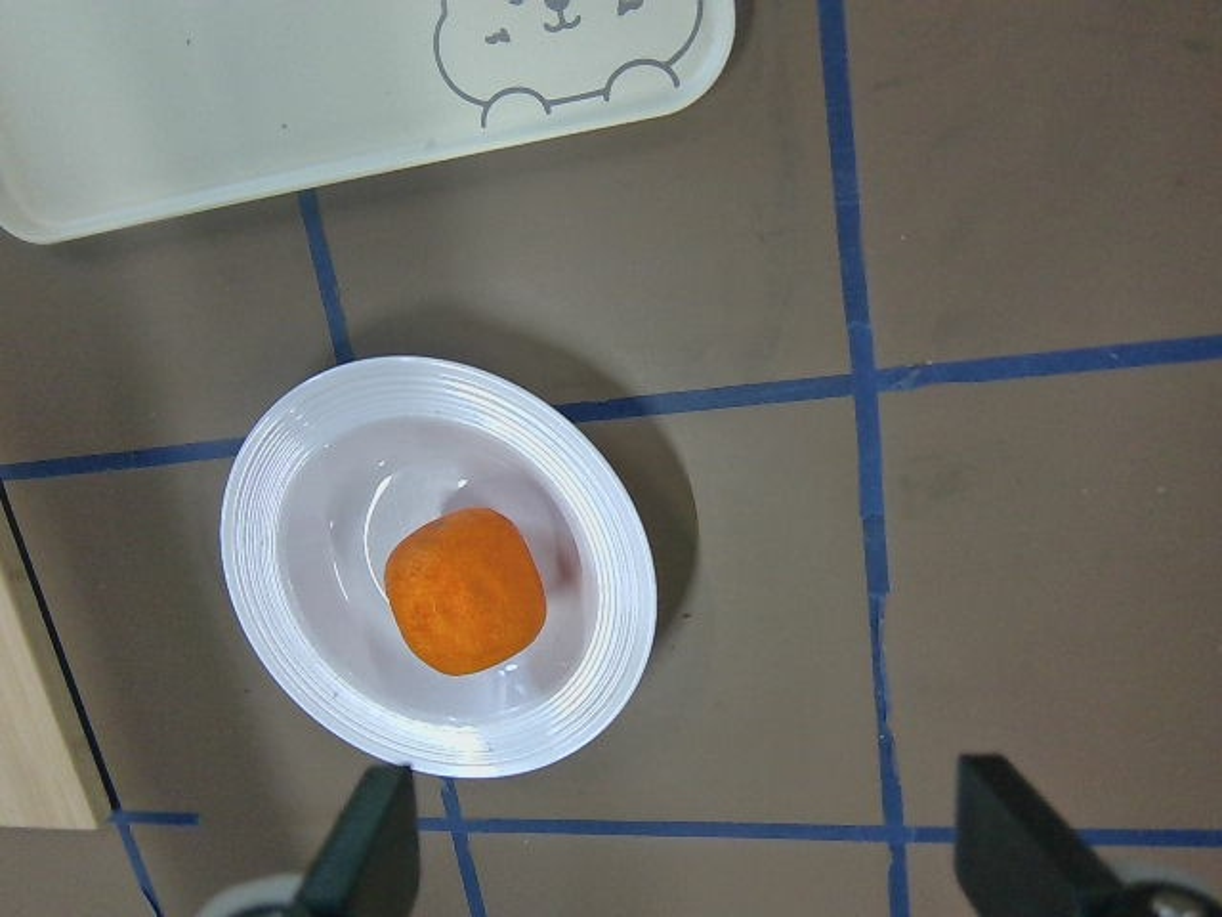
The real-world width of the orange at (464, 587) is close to 2.6 inches.
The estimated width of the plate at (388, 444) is 8.7 inches.
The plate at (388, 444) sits 16.8 inches from the camera.
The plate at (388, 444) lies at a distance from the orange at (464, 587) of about 3.4 inches.
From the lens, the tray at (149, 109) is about 16.4 inches away.
